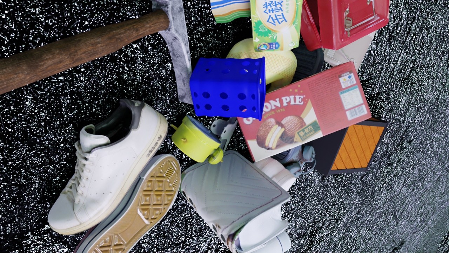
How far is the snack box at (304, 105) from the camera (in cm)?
62.0
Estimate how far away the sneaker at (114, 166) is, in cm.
49.1
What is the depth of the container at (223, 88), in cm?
54.7
